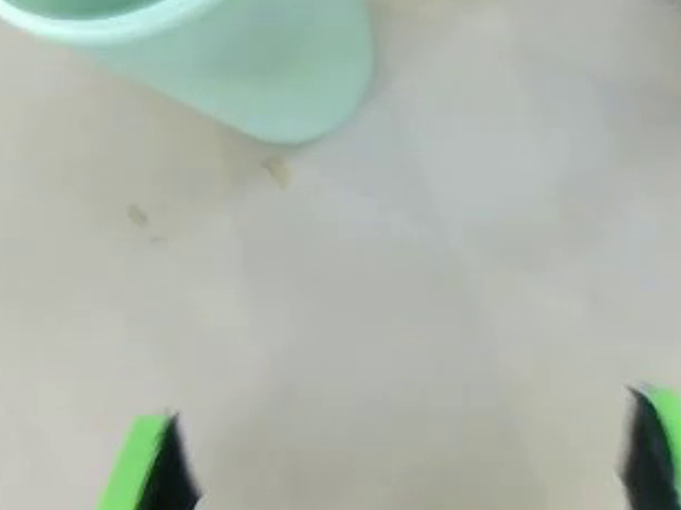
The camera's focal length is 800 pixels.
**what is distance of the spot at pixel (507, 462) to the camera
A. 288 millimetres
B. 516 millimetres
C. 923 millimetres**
A

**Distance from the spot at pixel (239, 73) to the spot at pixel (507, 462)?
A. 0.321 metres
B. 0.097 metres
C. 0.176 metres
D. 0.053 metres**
C

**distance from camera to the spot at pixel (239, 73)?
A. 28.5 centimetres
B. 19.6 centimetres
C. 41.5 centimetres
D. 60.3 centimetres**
B

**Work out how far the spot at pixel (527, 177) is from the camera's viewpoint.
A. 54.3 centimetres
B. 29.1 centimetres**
B

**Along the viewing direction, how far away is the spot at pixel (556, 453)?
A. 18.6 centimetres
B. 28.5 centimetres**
B

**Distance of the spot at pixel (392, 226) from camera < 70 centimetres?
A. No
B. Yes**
B

